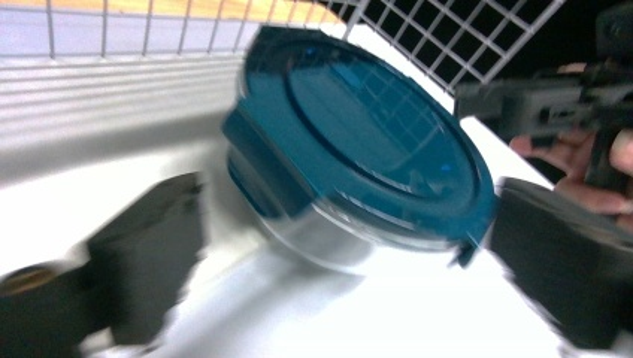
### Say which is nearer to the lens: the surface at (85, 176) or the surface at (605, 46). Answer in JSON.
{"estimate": "surface at (85, 176)"}

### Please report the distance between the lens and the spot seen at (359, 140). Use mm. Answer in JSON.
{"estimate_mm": 148}

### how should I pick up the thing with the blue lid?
Grip it gently around the sides and keep it level in case the lid is loose.

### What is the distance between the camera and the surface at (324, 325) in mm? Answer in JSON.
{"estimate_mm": 169}

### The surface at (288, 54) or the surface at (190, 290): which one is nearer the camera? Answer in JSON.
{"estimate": "surface at (190, 290)"}

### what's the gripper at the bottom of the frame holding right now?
Nothing, the jaws are open.

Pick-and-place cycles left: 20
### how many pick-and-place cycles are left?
There are 20 pick-and-place cycles left.

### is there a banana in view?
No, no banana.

